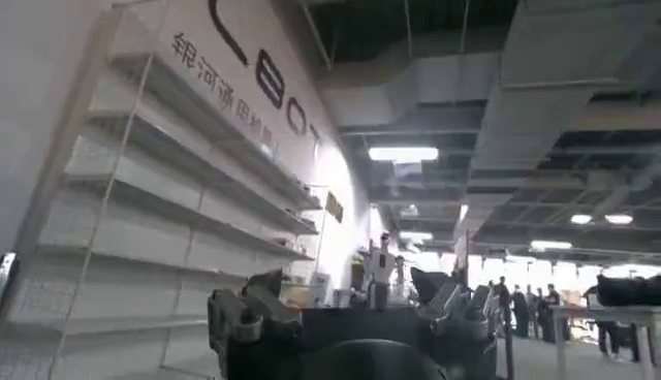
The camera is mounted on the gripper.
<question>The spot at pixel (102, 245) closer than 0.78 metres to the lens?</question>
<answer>No</answer>
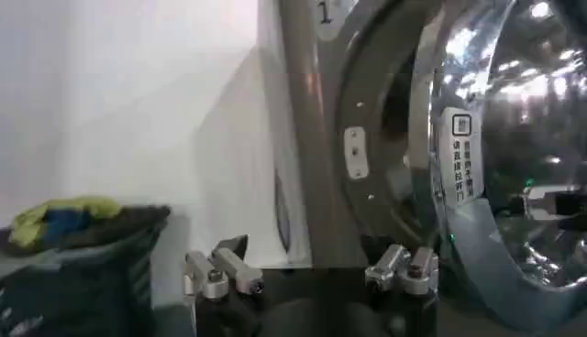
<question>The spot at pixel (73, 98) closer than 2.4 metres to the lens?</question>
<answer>Yes</answer>
